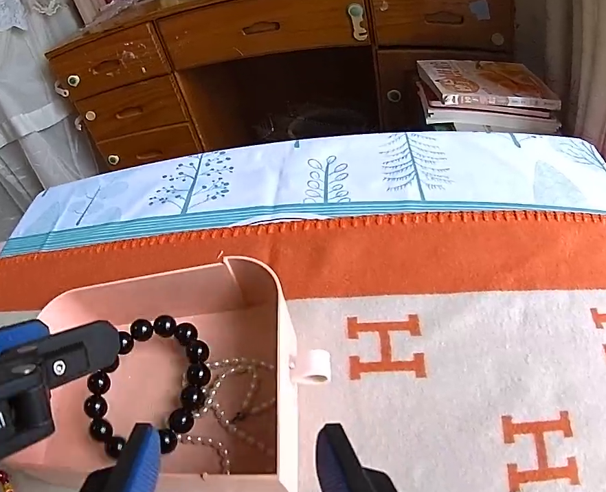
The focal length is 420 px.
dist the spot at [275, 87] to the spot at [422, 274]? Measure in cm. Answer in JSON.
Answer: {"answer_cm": 119.2}
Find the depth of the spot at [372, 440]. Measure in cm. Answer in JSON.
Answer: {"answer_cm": 20.6}
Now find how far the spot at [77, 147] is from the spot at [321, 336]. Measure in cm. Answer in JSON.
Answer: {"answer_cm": 126.2}
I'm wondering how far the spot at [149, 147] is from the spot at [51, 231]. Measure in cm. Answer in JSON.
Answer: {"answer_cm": 83.1}
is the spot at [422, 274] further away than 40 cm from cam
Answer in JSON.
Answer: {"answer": false}
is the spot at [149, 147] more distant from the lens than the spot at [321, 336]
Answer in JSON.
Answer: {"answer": true}
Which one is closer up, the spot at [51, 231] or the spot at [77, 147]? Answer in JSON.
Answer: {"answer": "spot at [51, 231]"}
